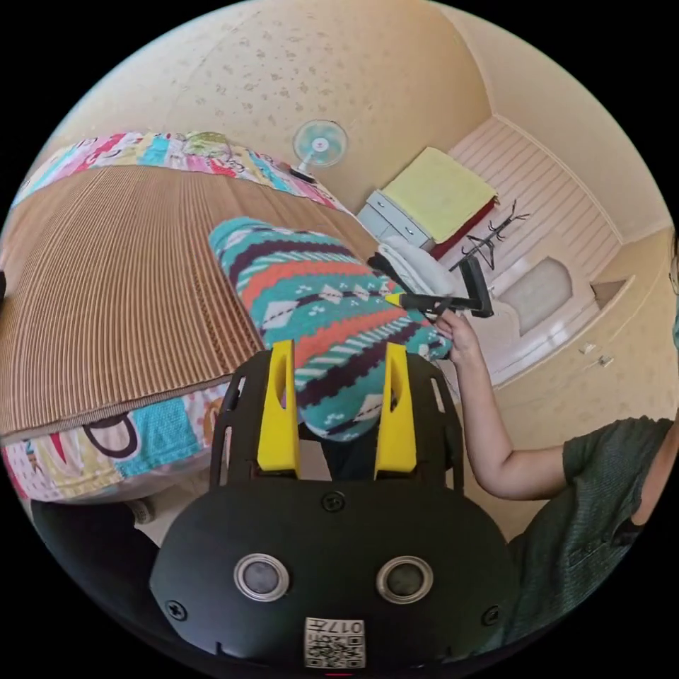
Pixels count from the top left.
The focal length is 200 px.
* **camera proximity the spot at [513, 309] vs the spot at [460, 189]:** The spot at [460, 189].
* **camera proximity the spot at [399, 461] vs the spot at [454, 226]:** The spot at [399, 461].
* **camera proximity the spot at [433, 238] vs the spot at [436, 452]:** The spot at [436, 452].
